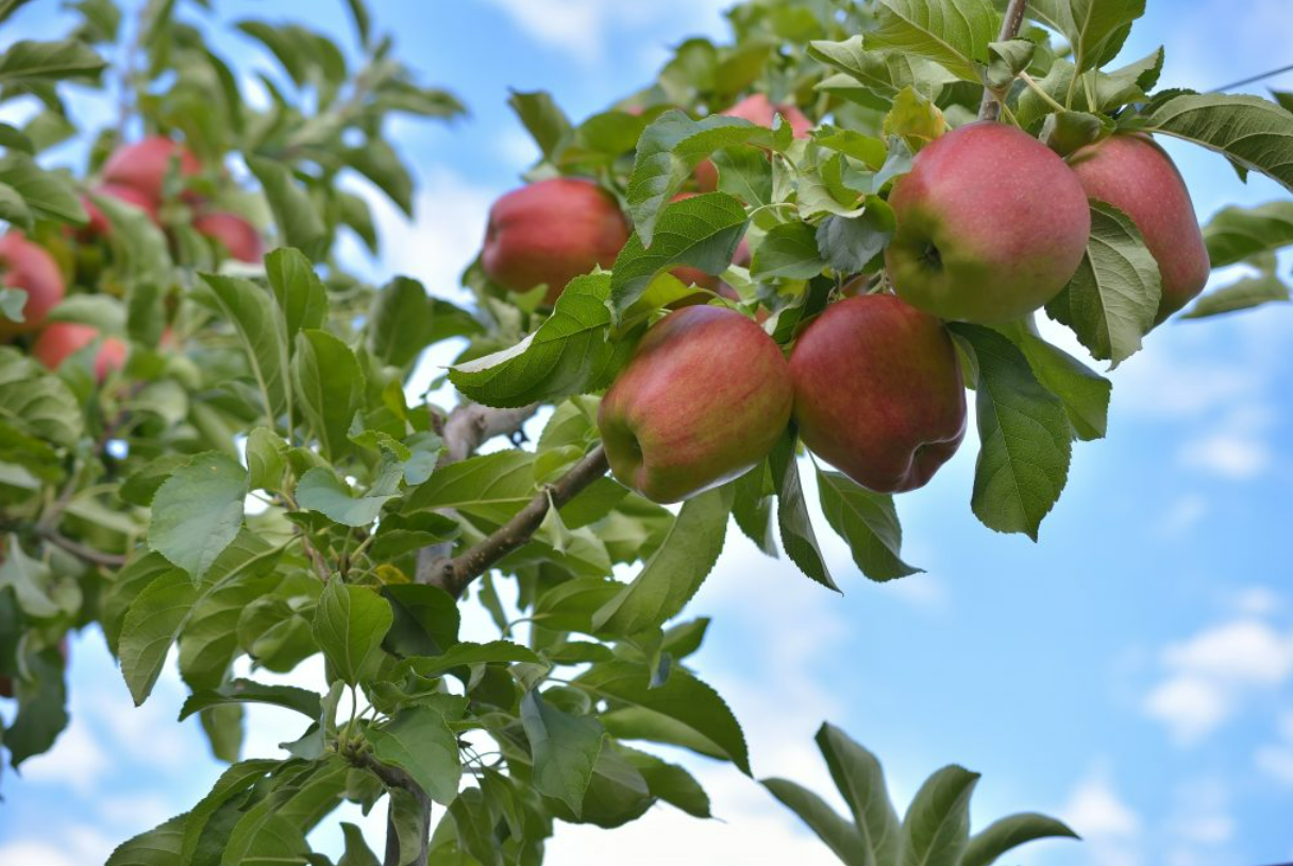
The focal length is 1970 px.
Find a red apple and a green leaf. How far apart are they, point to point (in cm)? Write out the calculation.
Red apple: pixel (986, 225), depth ≈ 70.7 cm
Green leaf: pixel (1013, 438), depth ≈ 76.1 cm
Offset in the image plane ≈ 7.9 cm
Depth offset = 76.1 − 70.7 = 5.4 cm
Straight-line distance = √(offset in the image plane² + depth offset²) = √(7.9² + 5.4²) = 9.6 cm
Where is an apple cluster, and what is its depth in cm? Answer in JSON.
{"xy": [875, 328], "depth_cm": 75.0}
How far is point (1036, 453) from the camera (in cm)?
75.7
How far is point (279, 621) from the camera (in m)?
0.897
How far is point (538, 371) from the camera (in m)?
0.763
